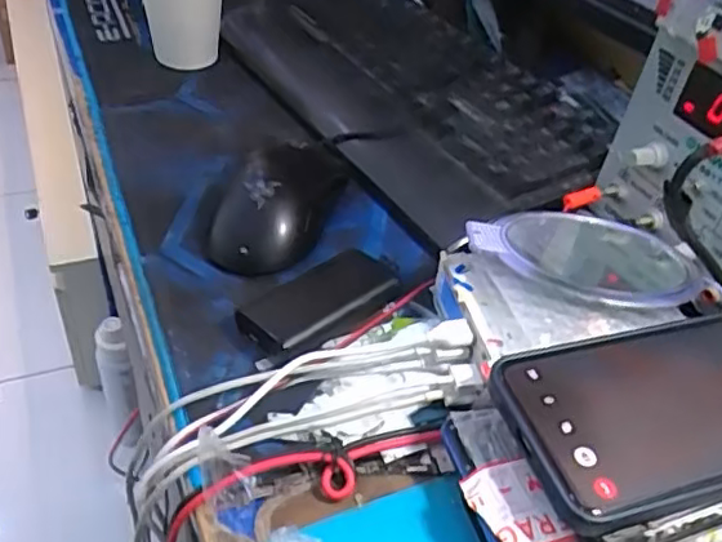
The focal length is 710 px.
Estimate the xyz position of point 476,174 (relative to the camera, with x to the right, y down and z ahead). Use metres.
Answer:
(0.078, -0.065, 0.482)

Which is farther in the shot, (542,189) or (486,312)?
(542,189)

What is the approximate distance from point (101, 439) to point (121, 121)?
0.95 metres

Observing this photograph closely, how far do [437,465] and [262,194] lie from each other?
7.68 inches

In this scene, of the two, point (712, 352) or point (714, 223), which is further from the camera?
point (714, 223)

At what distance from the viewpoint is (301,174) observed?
479mm

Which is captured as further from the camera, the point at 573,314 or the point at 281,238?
the point at 281,238

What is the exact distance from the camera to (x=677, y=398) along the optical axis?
0.30m

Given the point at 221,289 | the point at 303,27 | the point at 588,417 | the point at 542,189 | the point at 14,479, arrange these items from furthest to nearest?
the point at 14,479 → the point at 303,27 → the point at 542,189 → the point at 221,289 → the point at 588,417

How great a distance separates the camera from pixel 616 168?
0.47 m

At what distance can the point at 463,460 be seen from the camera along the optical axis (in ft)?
1.01

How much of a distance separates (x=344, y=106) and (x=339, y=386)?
31.8cm

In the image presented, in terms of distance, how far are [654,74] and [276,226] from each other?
246mm

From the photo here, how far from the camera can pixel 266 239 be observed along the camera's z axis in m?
0.44

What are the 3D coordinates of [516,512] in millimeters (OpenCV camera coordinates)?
(61, 95, 281)

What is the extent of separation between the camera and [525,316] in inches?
13.38

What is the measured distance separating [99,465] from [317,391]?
3.700ft

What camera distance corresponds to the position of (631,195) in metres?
0.46

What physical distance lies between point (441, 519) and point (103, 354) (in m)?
0.95

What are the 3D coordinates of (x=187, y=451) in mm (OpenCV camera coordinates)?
(-81, 84, 334)

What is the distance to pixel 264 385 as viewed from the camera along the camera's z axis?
0.35 metres

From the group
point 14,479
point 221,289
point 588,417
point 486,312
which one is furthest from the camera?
point 14,479

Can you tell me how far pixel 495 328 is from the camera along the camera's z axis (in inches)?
14.09
